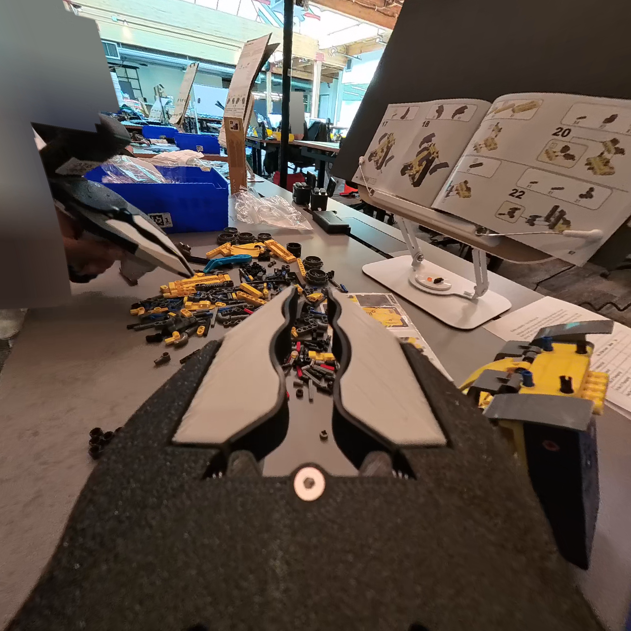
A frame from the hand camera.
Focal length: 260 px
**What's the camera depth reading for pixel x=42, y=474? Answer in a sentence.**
The photo places pixel x=42, y=474 at a depth of 19.0 centimeters.

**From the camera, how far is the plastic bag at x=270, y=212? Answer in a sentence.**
From where the picture was taken, the plastic bag at x=270, y=212 is about 63.4 centimeters away.

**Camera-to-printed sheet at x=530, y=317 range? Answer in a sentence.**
Measured from the camera, the printed sheet at x=530, y=317 is 41.8 centimeters away.

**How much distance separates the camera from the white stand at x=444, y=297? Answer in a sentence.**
The camera is separated from the white stand at x=444, y=297 by 44.4 centimeters.

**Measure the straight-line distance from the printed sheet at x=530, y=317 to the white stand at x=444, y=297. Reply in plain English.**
Straight-line distance, the printed sheet at x=530, y=317 to the white stand at x=444, y=297: 13.0 centimeters.

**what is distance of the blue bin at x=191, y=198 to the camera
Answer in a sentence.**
The blue bin at x=191, y=198 is at a depth of 54.6 centimeters.

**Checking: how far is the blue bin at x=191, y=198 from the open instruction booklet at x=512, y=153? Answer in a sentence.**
Measured point to point, the blue bin at x=191, y=198 and the open instruction booklet at x=512, y=153 are 53.9 centimeters apart.

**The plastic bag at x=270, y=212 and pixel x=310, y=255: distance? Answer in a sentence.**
The plastic bag at x=270, y=212 and pixel x=310, y=255 sit about 17.9 centimeters from each other.

